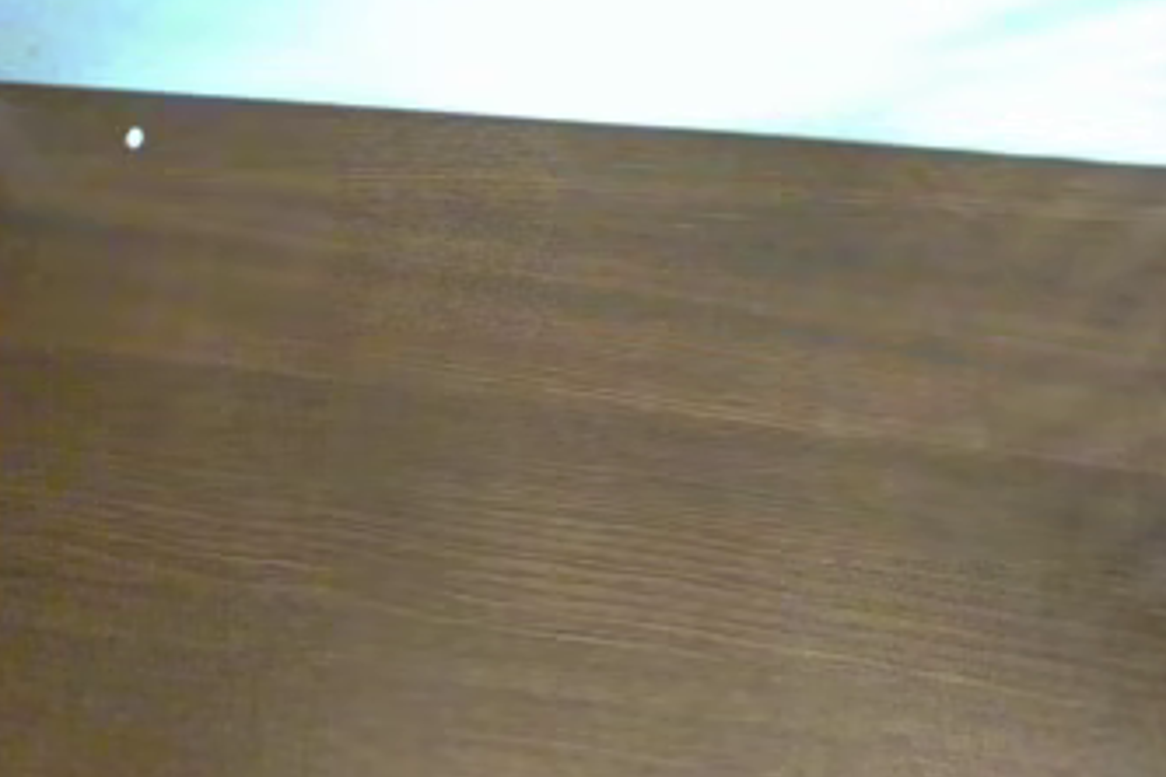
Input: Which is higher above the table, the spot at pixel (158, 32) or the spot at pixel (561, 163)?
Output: The spot at pixel (158, 32).
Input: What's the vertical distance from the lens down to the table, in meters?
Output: About 0.476 m.
